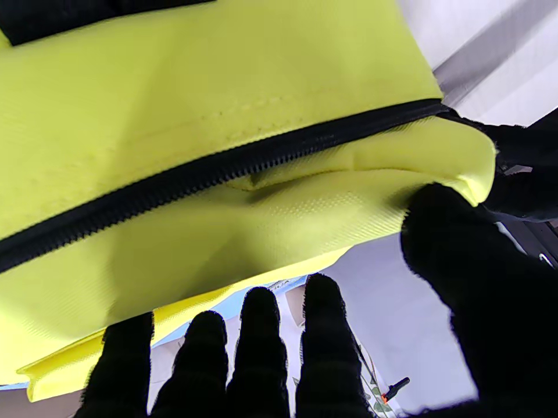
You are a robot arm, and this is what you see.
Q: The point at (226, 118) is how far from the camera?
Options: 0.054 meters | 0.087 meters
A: 0.087 meters
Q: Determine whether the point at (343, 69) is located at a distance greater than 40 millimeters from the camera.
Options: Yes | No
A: Yes
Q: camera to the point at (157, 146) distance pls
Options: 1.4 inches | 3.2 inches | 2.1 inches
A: 3.2 inches
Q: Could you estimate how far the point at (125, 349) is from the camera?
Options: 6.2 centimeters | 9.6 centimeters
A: 9.6 centimeters
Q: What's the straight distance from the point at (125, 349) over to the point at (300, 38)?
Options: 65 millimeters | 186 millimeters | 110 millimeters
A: 110 millimeters
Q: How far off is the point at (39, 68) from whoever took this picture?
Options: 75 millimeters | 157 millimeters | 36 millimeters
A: 75 millimeters
